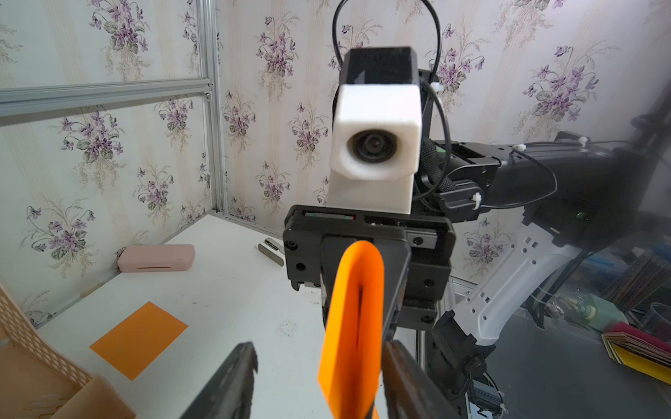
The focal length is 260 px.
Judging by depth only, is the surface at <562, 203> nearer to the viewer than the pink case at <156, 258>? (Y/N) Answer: Y
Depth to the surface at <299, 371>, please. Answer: It's about 49.5cm away.
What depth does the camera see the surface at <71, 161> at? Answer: Close to 49.1cm.
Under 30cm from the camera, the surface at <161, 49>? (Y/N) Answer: N
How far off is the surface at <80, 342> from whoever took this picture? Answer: Depth: 46.0cm.
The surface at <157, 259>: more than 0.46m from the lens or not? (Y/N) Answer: Y
